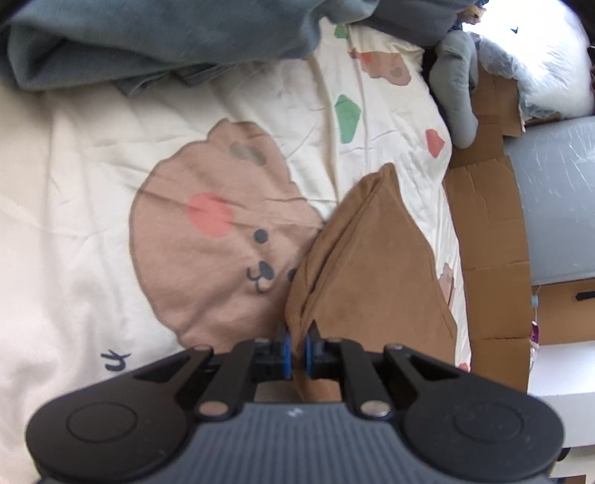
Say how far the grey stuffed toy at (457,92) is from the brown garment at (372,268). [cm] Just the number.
45.7
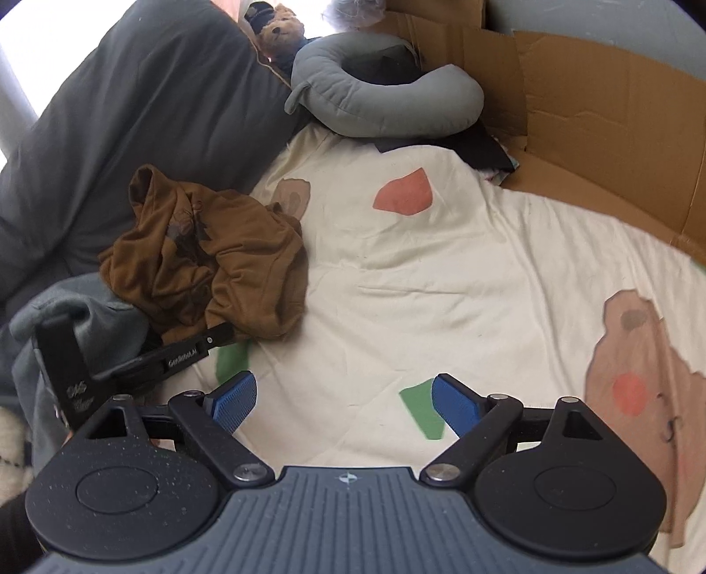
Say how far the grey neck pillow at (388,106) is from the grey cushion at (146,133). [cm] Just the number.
35.5
